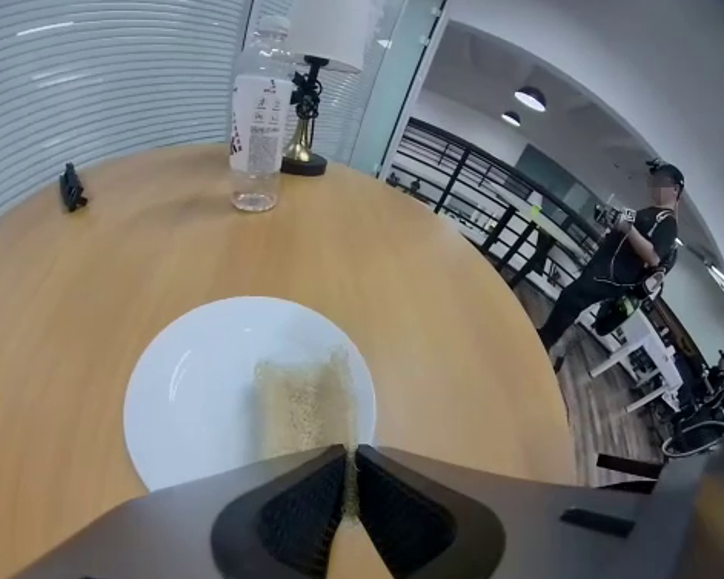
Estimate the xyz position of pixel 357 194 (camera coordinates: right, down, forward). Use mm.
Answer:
(-8, -188, 450)

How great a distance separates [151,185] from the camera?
0.952 ft

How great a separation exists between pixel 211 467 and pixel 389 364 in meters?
0.143

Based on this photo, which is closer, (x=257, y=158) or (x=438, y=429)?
(x=438, y=429)

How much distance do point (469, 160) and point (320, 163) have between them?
3.135 metres

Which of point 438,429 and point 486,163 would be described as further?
point 486,163

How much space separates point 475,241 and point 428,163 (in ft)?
3.873

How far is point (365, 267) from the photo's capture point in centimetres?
26.8

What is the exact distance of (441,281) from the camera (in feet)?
0.994

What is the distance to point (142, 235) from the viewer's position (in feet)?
0.660

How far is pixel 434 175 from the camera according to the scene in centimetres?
306.3

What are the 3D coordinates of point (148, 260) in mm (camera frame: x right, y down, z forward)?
(-208, -38, 180)

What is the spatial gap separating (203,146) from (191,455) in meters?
0.686

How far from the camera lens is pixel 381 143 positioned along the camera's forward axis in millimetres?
2331

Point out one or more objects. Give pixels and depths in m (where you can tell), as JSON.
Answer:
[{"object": "plate", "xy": [186, 406], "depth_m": 0.104}, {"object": "water bottle", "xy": [259, 120]}, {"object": "small lamp", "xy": [326, 37]}, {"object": "person", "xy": [624, 258]}]

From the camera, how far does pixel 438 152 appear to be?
9.198 ft

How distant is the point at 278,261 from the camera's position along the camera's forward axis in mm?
231

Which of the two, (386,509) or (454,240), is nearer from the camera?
(386,509)
